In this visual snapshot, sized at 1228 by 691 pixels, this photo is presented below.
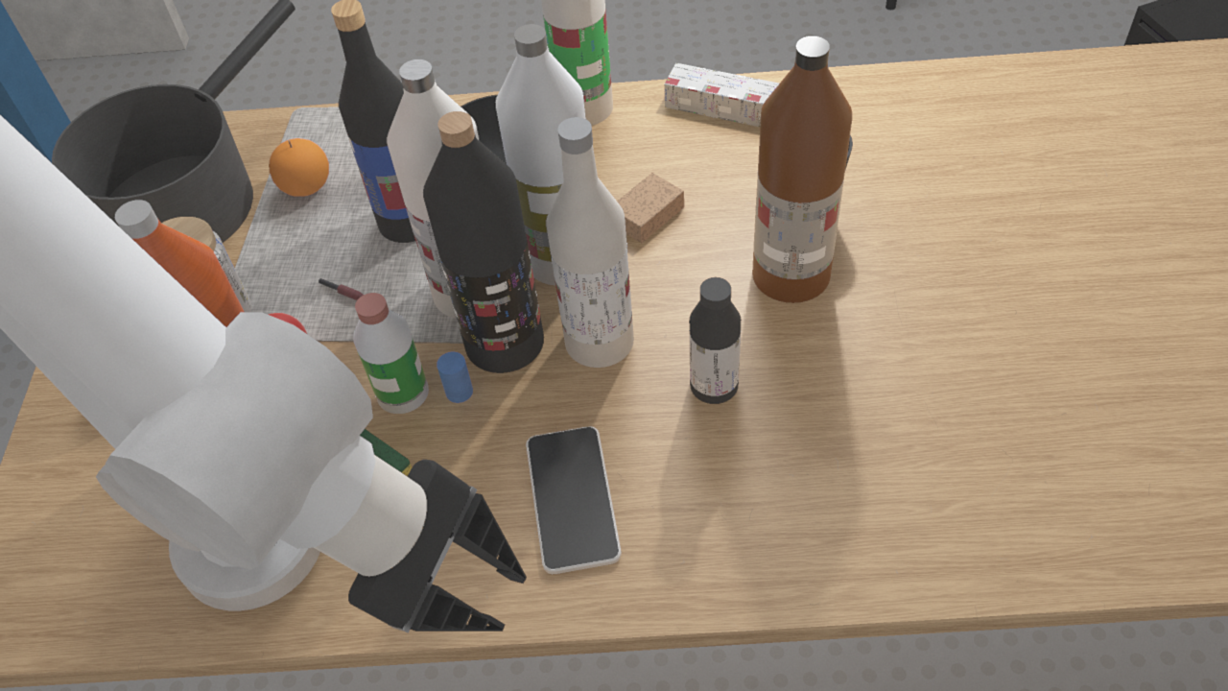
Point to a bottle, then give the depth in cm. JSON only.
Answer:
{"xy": [589, 256], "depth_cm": 105.0}

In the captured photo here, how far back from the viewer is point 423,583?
76.4 cm

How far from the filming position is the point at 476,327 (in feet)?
3.712

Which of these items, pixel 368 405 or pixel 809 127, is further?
pixel 809 127

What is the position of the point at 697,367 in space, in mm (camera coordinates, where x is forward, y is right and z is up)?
(1110, 84, -22)

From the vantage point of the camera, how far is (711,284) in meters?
1.047

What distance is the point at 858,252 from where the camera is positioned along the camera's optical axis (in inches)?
49.82

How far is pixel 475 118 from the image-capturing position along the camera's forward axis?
55.04 inches

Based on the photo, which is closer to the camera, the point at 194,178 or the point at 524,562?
the point at 524,562

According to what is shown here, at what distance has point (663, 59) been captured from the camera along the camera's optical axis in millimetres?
2974

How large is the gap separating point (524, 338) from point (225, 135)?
1.495 feet

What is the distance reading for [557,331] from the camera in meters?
1.221

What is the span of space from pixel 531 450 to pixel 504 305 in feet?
0.489

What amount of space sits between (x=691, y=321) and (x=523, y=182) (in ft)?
0.766

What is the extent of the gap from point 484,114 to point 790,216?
1.543ft

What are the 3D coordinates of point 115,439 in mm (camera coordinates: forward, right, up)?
(876, -396, -74)

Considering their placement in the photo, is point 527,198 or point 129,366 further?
point 527,198

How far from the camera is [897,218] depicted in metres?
1.295
